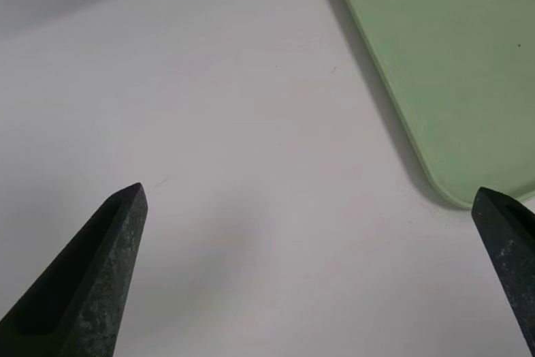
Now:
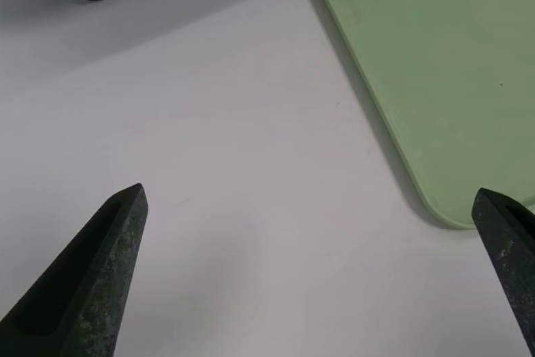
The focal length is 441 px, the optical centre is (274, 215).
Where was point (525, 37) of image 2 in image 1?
out of view
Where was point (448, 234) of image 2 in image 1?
[450, 214]
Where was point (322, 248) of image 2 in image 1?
[317, 232]
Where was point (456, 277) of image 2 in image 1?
[463, 262]
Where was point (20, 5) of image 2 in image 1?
out of view
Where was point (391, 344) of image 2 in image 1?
[391, 335]
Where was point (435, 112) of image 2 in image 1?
[443, 78]
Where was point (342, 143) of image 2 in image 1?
[339, 113]
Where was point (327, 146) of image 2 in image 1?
[323, 116]
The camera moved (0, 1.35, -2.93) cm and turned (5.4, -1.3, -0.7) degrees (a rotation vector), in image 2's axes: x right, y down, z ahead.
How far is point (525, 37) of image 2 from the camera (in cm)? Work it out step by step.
Same point in image 1: out of view, so can't triangulate
Estimated depth ≈ 30.7 cm
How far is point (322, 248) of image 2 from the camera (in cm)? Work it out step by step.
Same point in image 1: (317, 232)
Lens distortion: small
Corrected for the turn = (317, 232) rotated by (-5.4, 1.3, 0.7) degrees = (327, 275)
Disparity in y = 275 − 248 = 27 px
Pixels from centre = 275 − 215 = 60 px
Depth = (focal length × move down − pixels from centre × move ahead) ÷ disparity = (441 × 1.35 − 60 × (-2.93)) ÷ 27 = (595.35 − (-175.8)) ÷ 27 = 771.15 ÷ 27 = 28.6 cm
